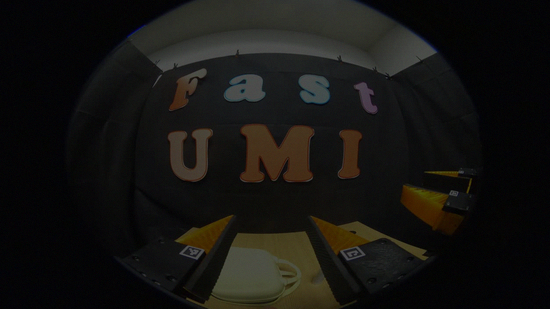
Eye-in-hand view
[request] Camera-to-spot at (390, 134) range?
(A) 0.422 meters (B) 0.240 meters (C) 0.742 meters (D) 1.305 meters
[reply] C
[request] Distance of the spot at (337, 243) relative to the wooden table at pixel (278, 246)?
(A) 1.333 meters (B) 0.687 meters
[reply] B
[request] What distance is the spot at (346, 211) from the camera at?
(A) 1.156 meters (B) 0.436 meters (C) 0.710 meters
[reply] C
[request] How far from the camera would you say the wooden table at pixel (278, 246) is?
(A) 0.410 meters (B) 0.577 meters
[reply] B
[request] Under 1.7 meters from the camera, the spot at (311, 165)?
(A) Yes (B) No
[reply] A
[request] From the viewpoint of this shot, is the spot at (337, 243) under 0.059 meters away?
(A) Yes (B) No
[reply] B
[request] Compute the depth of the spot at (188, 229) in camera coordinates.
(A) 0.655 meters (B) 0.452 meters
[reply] A
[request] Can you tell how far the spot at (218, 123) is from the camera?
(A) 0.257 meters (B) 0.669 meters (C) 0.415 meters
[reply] B
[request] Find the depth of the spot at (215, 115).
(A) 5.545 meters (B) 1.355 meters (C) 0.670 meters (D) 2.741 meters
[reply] C
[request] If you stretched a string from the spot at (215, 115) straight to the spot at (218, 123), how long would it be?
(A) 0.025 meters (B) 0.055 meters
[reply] B
